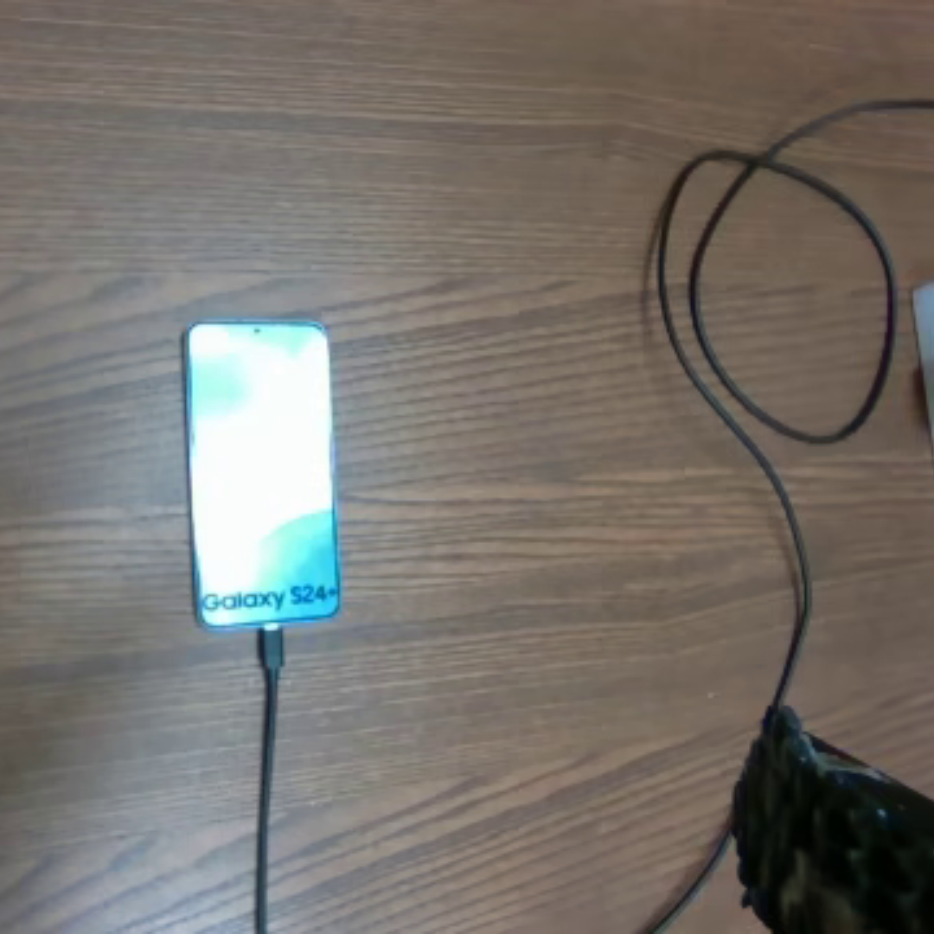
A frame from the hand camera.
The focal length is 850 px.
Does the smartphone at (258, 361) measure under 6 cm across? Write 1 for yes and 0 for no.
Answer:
0
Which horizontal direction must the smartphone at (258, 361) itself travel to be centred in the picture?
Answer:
right
